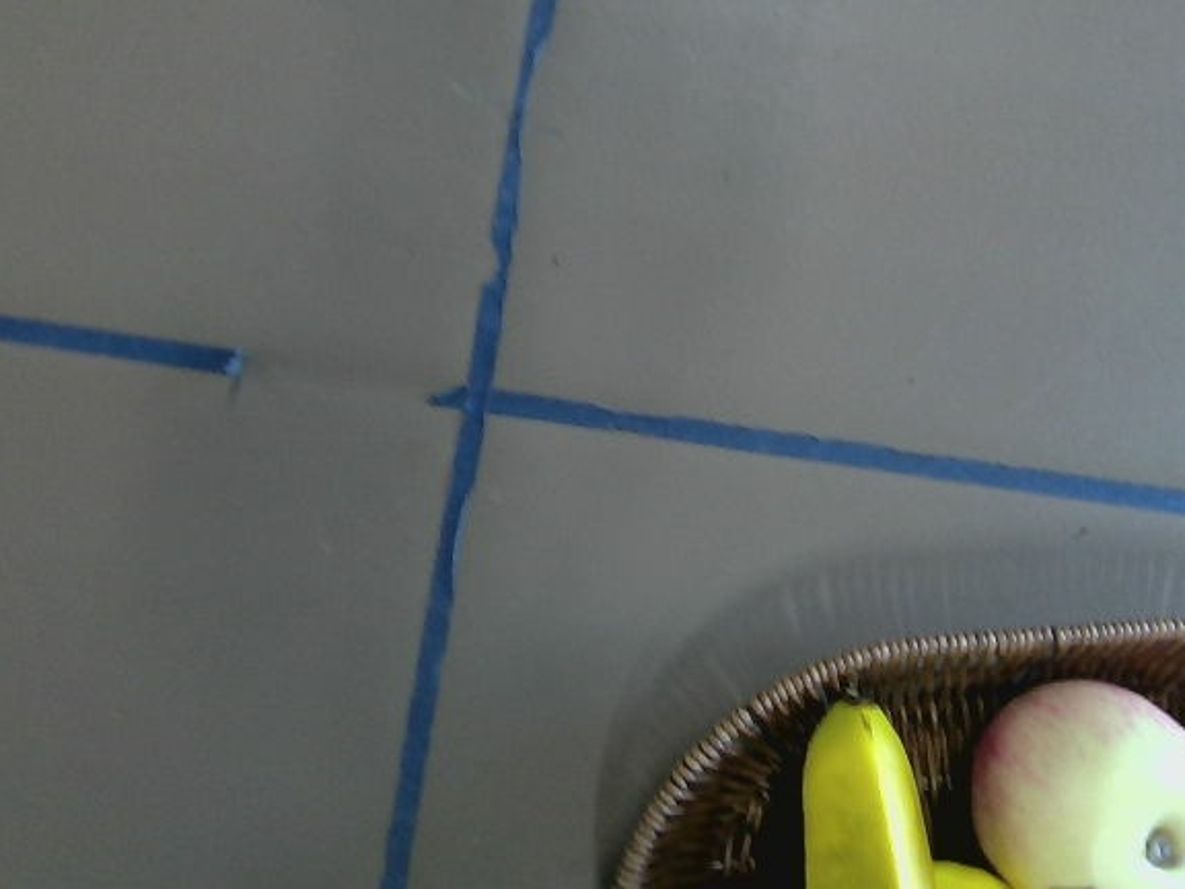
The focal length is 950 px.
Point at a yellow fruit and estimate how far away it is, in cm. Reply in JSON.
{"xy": [867, 842], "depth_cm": 29.9}
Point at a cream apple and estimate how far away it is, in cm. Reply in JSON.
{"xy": [1095, 795], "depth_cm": 29.9}
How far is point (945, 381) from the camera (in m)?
0.374
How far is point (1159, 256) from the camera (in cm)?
38.0
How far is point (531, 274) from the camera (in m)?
0.365
